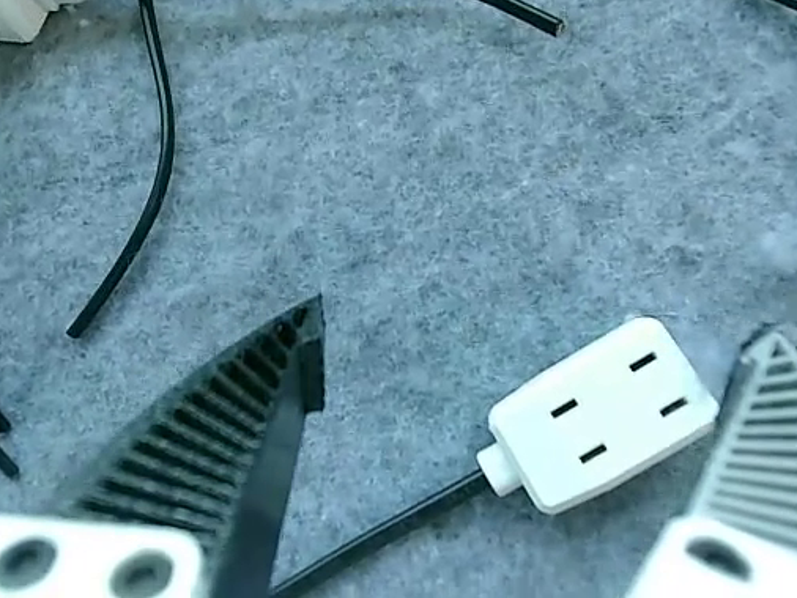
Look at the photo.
- What is the distance between the camera and the white outlet socket block?
A. 0.040 m B. 0.082 m C. 0.169 m D. 0.020 m
- C
- What's the biggest dimension of the white outlet socket block?
A. 0.028 m B. 0.056 m
- B
